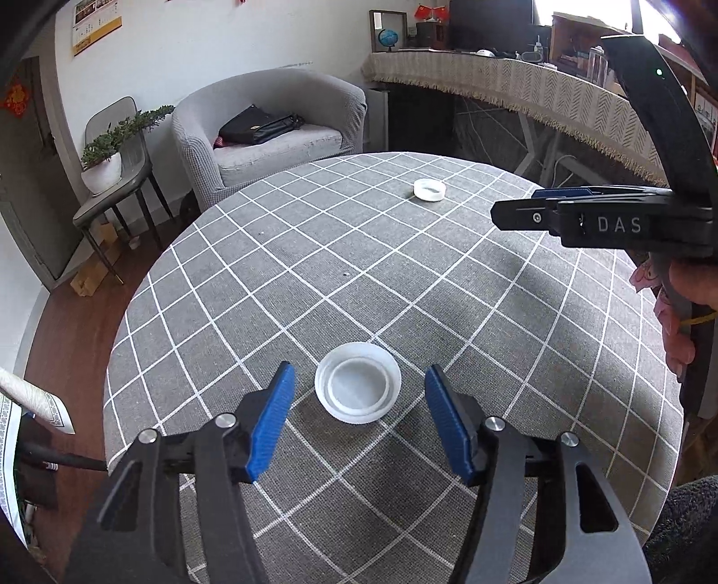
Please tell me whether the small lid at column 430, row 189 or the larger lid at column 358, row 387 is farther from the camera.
The small lid.
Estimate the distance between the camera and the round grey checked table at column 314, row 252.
7.9 inches.
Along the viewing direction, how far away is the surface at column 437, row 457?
4.2 inches.
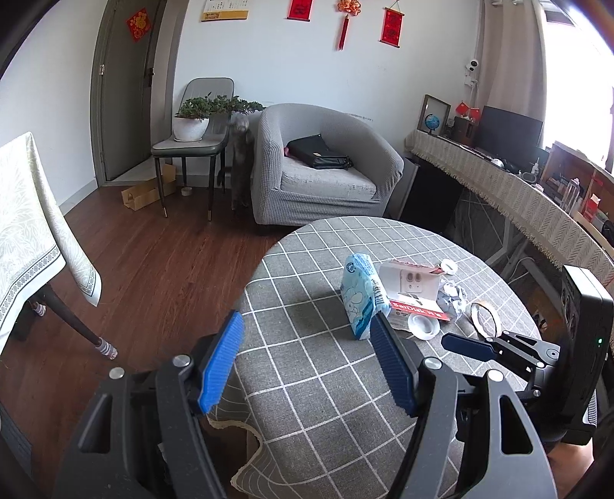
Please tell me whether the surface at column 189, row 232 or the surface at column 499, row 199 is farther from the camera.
The surface at column 189, row 232.
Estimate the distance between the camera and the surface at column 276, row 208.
42.0 inches.
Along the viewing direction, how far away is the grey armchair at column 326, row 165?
45.8 inches.
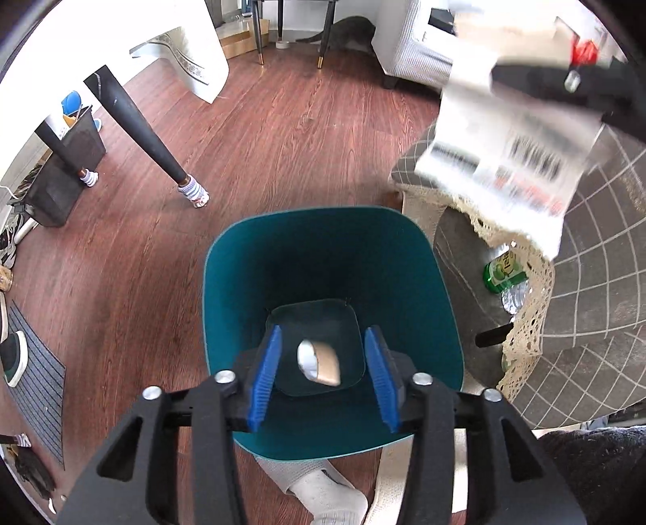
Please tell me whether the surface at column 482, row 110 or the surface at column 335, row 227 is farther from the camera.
The surface at column 335, row 227.
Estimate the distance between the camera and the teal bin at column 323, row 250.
12.6 inches.
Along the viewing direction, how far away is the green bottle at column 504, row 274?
13.6 inches.
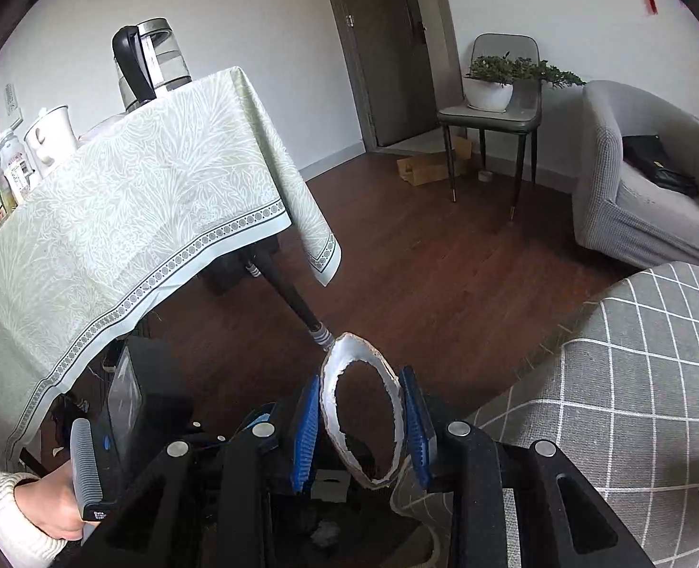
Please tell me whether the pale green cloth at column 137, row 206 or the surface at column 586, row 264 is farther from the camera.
The surface at column 586, row 264.
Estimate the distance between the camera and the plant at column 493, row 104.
37.3 inches.
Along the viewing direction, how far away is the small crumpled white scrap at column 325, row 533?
16.5 inches.
